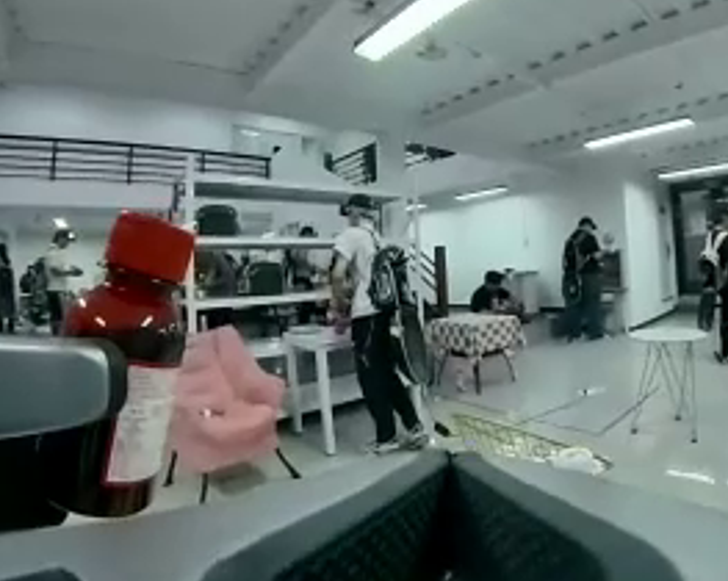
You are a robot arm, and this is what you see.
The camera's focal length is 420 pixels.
1. What's the distance to the spot at pixel (170, 278) from the camera position? I need it in centimetres. Tell me briefly.
Around 15 cm.
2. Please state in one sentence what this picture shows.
The picture shows a bright indoor space with several people, shelving and assorted furniture, viewed from behind a gripper.
3. camera to the bottle at (125, 361) distance pls
I need it in centimetres. Answer in a sentence.
The bottle at (125, 361) sits about 13 cm away.
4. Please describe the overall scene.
The scene is a large white room with a glossy floor and long ceiling lights. Several people are standing or sitting around the room, among shelves, tables and a chair. Parts of a gripper and a container with a red cap appear in the foreground.
5. Tell me if the spot at pixel (208, 269) is farther away than the spot at pixel (377, 305).
Yep
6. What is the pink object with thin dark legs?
A pink chair.
7. Which has more distance from the camera: the spot at pixel (300, 377) or the spot at pixel (272, 430)? Answer in a sentence.
The spot at pixel (300, 377) lies farther out.
